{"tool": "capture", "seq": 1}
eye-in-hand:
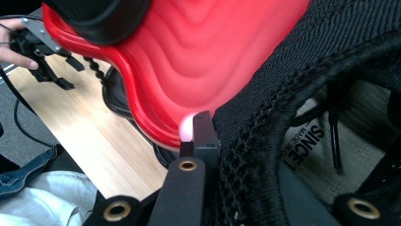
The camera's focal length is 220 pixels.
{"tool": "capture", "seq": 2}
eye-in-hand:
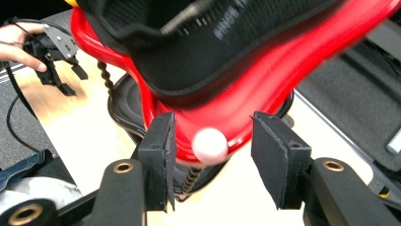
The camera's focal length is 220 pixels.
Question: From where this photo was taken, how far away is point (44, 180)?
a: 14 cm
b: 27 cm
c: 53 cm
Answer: c

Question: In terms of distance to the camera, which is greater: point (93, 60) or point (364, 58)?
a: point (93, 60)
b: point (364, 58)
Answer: b

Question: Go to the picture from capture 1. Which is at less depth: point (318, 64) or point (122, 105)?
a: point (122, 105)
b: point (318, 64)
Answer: b

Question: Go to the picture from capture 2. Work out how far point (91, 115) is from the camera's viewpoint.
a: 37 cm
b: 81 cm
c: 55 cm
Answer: c

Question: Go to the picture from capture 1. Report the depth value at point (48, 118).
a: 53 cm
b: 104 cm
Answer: a

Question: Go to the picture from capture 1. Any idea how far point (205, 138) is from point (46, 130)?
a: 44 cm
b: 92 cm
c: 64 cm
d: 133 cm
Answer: d

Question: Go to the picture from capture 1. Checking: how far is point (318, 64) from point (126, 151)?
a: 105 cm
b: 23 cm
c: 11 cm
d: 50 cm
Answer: d

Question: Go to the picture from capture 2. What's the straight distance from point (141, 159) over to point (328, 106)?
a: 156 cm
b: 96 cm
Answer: a

